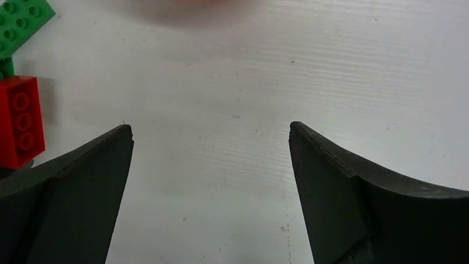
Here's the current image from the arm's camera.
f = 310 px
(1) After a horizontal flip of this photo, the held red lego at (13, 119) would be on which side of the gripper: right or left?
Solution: Right
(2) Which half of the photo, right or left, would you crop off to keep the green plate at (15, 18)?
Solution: Right
